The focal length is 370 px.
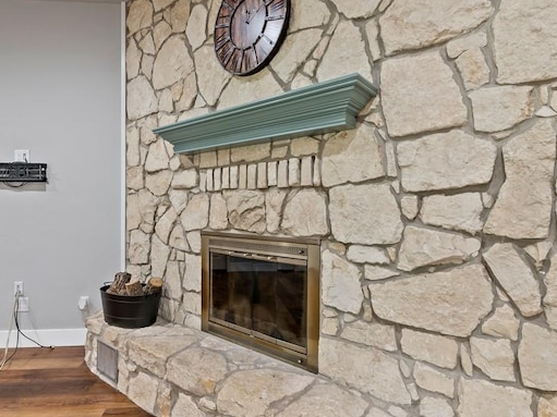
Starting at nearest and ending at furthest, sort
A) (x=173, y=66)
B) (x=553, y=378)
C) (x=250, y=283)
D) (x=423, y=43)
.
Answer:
(x=553, y=378) → (x=423, y=43) → (x=250, y=283) → (x=173, y=66)

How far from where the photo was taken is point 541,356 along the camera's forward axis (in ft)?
3.81

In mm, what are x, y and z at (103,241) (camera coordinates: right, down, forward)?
(-1366, 253, 2875)

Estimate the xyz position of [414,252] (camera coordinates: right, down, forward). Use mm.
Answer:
(507, 162, 1407)

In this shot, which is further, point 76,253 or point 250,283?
point 76,253

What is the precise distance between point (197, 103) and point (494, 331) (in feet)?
6.29

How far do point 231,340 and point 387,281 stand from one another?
102 centimetres

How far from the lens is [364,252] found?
1542 mm

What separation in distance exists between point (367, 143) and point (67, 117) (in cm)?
243

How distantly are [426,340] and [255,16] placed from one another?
5.62 feet

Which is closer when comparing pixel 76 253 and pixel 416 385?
pixel 416 385

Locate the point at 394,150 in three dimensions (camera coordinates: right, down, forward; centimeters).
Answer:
(45, -23, 146)

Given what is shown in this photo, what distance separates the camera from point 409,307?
1.42 metres

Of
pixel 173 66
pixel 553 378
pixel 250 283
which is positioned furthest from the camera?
pixel 173 66

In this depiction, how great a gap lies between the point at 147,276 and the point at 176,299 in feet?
1.21

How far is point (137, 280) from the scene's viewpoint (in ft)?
8.05

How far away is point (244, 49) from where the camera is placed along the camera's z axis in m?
1.98

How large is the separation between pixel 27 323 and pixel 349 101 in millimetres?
2866

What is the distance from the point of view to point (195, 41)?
231 cm

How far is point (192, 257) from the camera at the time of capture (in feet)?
7.61

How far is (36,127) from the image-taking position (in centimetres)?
280

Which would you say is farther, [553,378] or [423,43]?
[423,43]

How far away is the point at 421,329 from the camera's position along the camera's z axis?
1.39 metres
